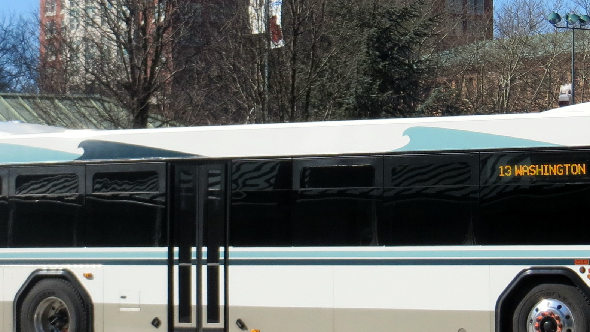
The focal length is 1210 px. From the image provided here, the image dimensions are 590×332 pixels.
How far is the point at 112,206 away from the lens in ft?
51.9

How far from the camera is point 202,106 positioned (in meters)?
33.3

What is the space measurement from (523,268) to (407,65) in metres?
19.5

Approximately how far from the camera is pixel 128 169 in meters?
15.8

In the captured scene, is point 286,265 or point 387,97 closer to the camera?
point 286,265

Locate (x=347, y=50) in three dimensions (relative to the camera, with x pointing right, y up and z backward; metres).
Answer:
(1.35, 2.99, -31.19)

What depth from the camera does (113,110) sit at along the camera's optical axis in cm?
3086

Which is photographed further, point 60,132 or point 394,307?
point 60,132

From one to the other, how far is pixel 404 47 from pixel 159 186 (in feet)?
58.5

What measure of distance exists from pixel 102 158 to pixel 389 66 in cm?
1696

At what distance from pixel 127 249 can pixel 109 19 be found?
15626 mm

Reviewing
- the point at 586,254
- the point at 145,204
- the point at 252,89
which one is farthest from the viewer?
the point at 252,89

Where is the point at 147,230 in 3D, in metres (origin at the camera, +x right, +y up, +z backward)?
(-1.87, -0.82, -15.49)

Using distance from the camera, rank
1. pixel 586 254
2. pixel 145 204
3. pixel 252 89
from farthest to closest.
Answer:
pixel 252 89 → pixel 145 204 → pixel 586 254

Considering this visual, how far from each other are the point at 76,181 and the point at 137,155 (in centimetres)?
102

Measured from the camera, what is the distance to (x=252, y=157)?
48.9ft

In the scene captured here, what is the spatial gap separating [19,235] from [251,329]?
383 centimetres

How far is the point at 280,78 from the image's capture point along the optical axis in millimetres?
28541

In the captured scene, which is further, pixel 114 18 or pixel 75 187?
pixel 114 18

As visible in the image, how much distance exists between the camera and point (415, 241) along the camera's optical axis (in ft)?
45.2

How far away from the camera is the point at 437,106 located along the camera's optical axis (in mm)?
33822

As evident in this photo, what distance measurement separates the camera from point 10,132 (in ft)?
56.3

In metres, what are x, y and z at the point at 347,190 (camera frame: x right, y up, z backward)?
(0.62, -0.29, -14.22)
